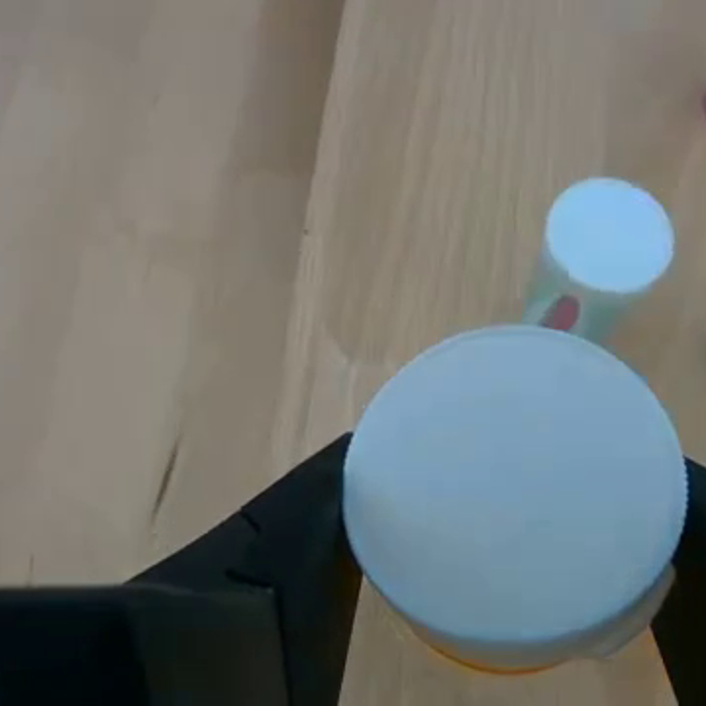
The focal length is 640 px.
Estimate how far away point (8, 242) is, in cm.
24.1
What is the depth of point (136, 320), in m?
0.23
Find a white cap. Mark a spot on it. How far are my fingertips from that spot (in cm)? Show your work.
Where the fingertips would meet: at (492, 470), depth ≈ 11.0 cm
White cap: at (608, 224), depth ≈ 13.0 cm
Ahead = object depth - fingertip depth = 13.0 - 11.0 = 2.0 cm
Right of the fingertips ≈ 2.6 cm
Down from the fingertips ≈ -4.7 cm
Total distance = √(ahead² + right² + down²) = √(2.0² + 2.6² + (-4.7)²) = 5.7 cm
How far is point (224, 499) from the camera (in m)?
0.22
